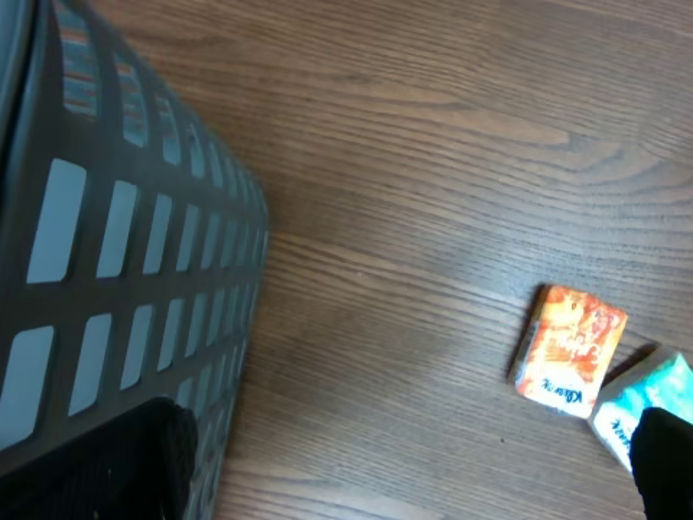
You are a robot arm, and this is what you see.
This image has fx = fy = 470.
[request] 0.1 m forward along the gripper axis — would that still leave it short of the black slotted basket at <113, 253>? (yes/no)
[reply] no
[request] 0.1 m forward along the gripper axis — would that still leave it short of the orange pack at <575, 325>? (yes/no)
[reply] yes
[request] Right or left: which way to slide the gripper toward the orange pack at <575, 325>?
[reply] right
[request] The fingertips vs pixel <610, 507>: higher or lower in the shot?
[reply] higher
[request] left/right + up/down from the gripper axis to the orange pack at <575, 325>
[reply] 0.108 m right, 0.099 m down
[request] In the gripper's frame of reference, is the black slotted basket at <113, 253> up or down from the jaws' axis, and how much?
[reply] 0.020 m up
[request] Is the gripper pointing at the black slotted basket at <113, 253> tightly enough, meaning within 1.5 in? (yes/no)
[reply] no
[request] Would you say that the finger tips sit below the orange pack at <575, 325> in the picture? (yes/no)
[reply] yes
